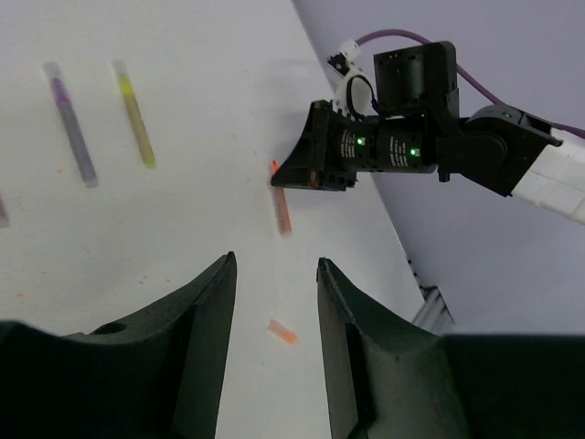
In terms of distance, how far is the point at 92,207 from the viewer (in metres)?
0.33

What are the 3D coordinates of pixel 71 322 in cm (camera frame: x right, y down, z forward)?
(-17.9, 8.2, 28.9)

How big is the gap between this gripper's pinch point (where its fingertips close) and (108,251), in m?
0.24

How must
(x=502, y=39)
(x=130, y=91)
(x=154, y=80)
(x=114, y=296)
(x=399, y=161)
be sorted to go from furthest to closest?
1. (x=502, y=39)
2. (x=154, y=80)
3. (x=130, y=91)
4. (x=399, y=161)
5. (x=114, y=296)

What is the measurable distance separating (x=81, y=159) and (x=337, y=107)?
268mm

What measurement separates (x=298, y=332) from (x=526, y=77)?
1.692 feet

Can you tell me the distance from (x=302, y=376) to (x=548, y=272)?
1.569 feet

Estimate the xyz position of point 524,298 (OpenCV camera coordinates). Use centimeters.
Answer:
(42.9, 14.1, 65.2)

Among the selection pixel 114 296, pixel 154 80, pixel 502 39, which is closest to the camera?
pixel 114 296

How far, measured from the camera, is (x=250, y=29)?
1.837 ft

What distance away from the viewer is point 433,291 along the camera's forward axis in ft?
2.45

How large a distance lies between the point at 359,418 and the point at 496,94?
0.65 meters

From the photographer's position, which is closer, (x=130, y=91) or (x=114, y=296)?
(x=114, y=296)

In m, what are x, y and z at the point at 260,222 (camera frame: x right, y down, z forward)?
(-0.040, 0.001, 0.462)

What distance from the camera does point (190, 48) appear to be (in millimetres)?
461

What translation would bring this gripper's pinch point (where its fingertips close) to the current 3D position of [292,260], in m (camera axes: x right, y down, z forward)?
(0.008, 0.034, 0.335)

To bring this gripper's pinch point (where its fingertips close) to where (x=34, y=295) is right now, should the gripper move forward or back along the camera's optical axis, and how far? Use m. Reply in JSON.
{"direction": "forward", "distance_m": 0.127}

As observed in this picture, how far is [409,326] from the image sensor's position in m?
0.08

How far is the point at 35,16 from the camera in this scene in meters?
0.34

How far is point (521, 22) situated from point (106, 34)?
0.57 m

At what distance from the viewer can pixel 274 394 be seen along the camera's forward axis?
0.41 metres

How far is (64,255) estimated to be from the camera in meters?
0.30

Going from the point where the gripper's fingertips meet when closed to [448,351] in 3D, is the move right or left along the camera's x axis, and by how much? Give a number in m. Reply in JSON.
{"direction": "right", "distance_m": 0.021}

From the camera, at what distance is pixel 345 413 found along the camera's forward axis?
0.07 metres

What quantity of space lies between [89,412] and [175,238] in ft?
1.12

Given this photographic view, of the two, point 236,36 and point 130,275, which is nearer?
point 130,275

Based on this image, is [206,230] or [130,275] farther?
[206,230]
